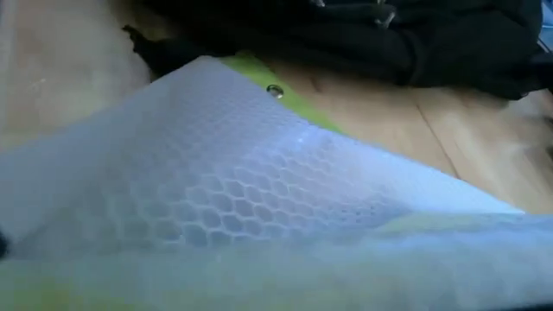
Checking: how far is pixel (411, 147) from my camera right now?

Around 23.8 centimetres

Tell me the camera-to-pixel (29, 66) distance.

Around 17.8 centimetres

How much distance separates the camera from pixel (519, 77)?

Around 29.5 centimetres

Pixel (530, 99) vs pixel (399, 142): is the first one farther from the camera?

Yes

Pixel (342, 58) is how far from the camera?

Around 22.5 centimetres

